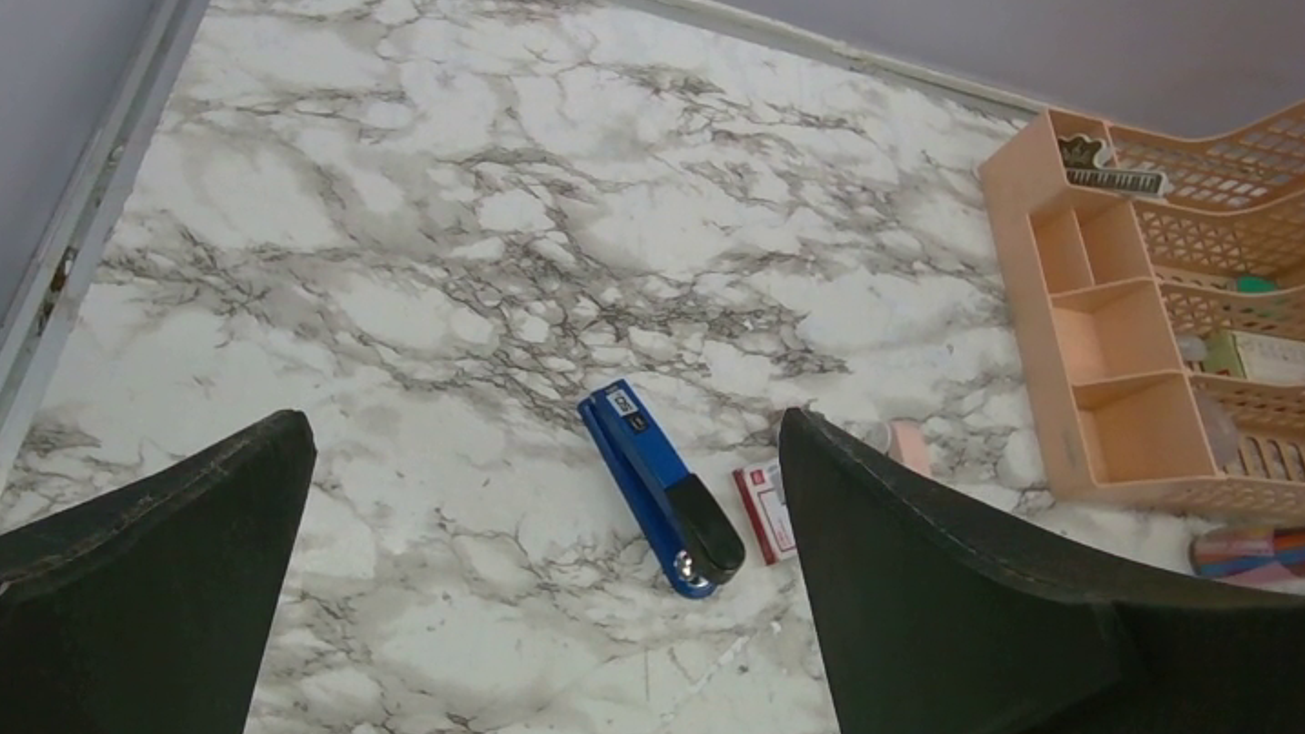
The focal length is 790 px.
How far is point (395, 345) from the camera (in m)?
0.540
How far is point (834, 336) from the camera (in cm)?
63.6
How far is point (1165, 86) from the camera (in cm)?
79.8
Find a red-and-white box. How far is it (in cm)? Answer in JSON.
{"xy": [759, 481], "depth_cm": 55.0}
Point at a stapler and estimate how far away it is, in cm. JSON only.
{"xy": [690, 534], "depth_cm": 48.1}
